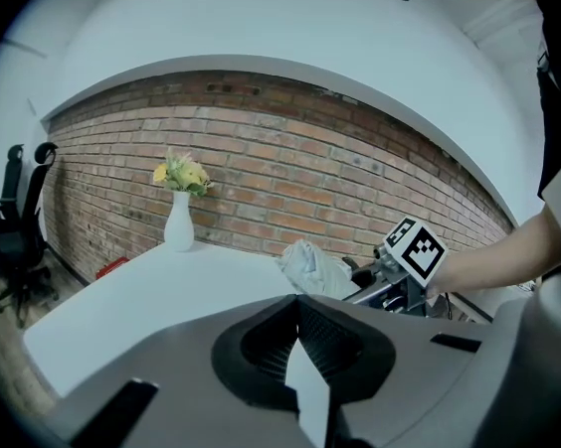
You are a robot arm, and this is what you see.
distance from camera to point column 350, row 212 (cm)? Roughly is fine. Answer in JSON. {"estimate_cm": 55}
Quick one: depth of point column 180, row 176 (cm)? Roughly is fine. Answer in JSON. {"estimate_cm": 40}
Please determine how far apart point column 360, row 110 and point column 247, row 225 are. Use cm. Roughly is fine. Answer in JSON. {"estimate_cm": 64}
Find which of point column 167, row 249 and point column 208, row 244 lies farther from the camera. Answer in JSON. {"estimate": "point column 208, row 244"}
How far does the camera sit from point column 360, row 110 (cm)? Roughly is fine. Answer in JSON. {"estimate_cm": 46}
What distance separates point column 247, row 225 from the camera (cm)? Roughly is fine. Answer in JSON. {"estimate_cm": 56}
In three-dimensional space, how far apart are point column 350, row 212 and point column 180, row 176 (cm)? Roughly is fine. Answer in JSON. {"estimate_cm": 61}
